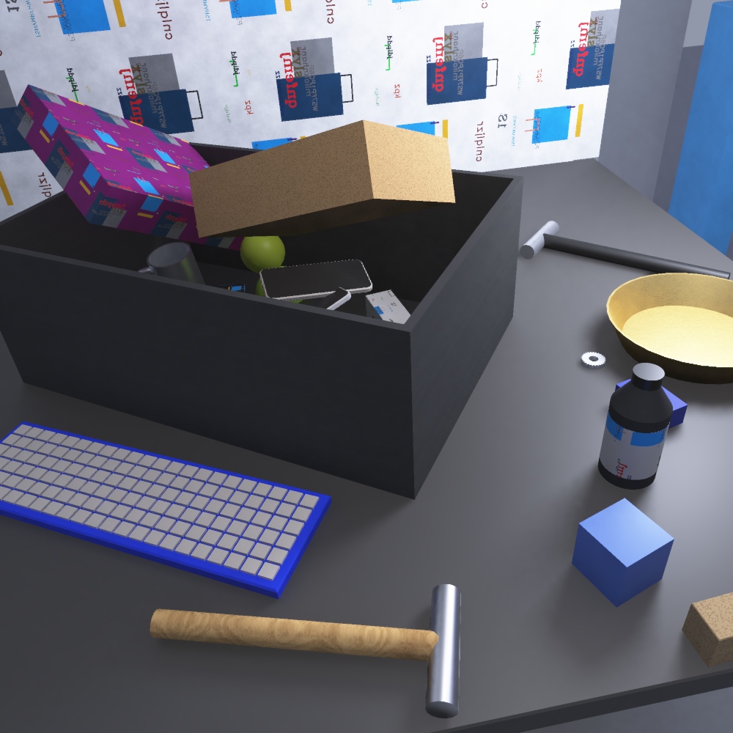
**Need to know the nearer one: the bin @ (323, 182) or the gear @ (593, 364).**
The bin, by the look of it.

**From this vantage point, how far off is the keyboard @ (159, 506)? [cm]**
Depth: 74.2 cm.

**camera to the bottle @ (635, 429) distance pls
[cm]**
Estimated at 69.6 cm.

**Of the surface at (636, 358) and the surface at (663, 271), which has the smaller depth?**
The surface at (636, 358) is in front.

